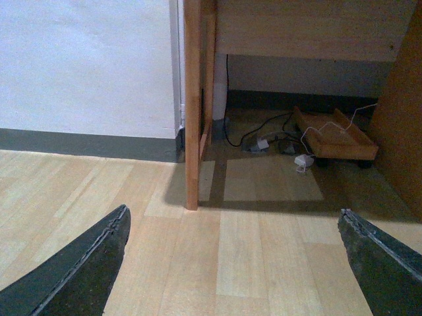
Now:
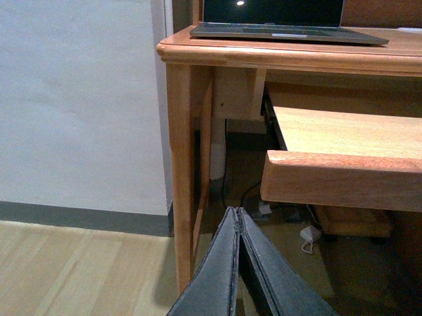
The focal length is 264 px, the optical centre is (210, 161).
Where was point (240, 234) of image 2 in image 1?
on the gripper
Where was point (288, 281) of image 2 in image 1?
on the gripper
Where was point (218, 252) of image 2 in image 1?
on the gripper
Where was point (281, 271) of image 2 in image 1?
on the gripper
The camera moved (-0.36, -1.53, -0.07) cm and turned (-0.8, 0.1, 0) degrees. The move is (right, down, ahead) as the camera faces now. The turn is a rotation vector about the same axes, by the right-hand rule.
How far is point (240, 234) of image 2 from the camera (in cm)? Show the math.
Match in image 1: it moves with the camera, so can't triangulate
Depth by eye ≈ 8.2 cm
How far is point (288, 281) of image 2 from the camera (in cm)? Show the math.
Match in image 1: it moves with the camera, so can't triangulate
Depth by eye ≈ 6.5 cm
